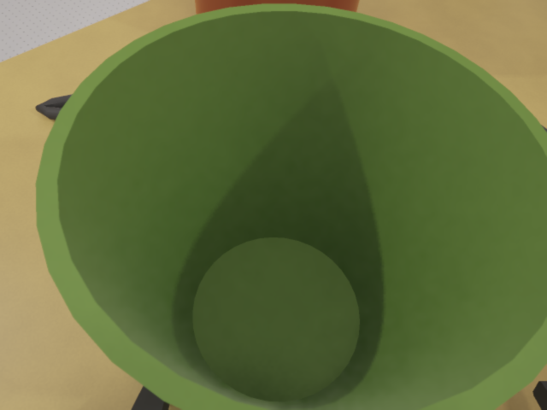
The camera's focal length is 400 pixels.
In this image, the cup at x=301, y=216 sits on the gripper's left.
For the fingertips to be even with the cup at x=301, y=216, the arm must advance 0.047 metres.
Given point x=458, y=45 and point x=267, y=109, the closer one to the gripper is point x=267, y=109.
